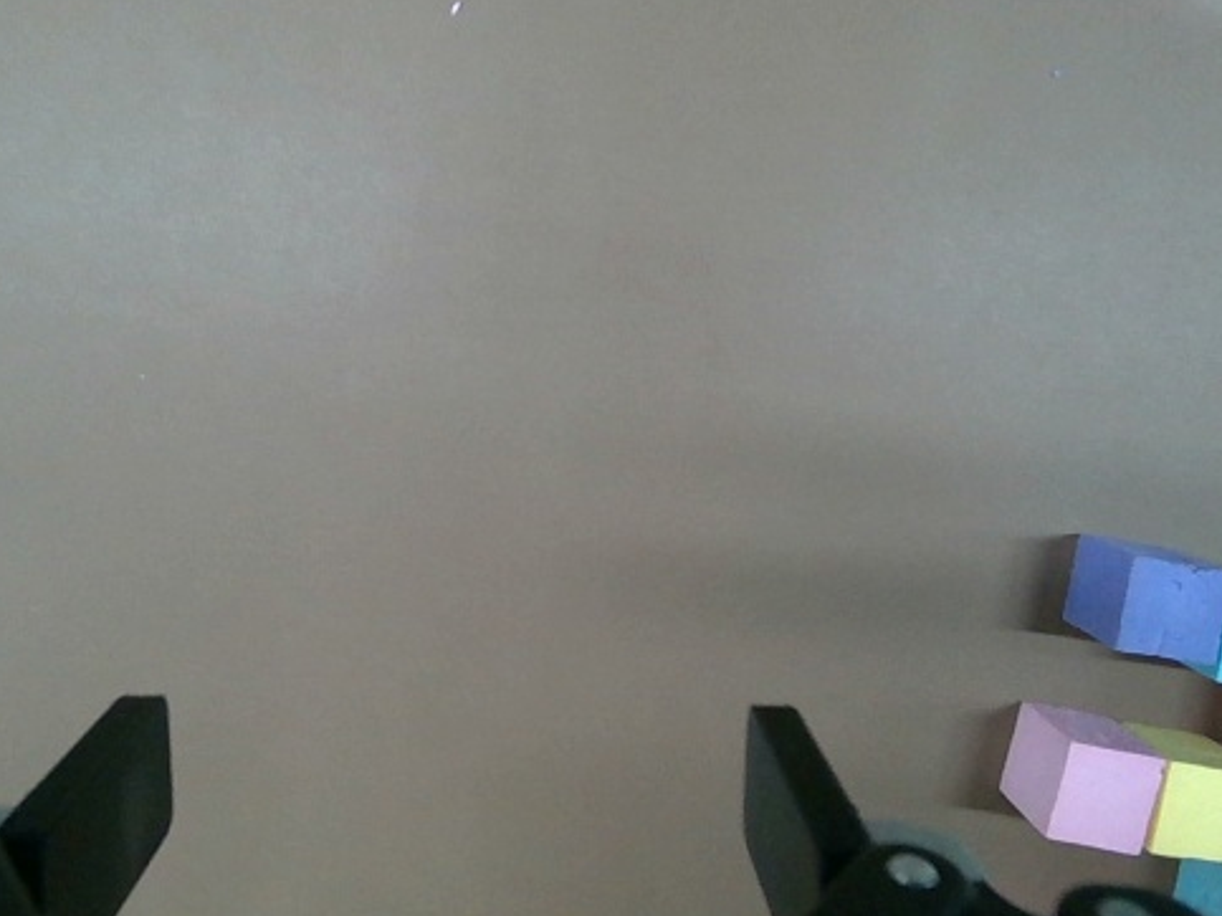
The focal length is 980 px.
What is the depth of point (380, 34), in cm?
61.2
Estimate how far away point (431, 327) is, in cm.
62.7
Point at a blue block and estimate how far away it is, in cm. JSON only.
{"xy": [1147, 600], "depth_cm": 58.1}
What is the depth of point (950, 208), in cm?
62.1
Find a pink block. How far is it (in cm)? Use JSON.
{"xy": [1084, 778], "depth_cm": 59.0}
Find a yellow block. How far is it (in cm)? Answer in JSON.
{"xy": [1213, 793], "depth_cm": 59.2}
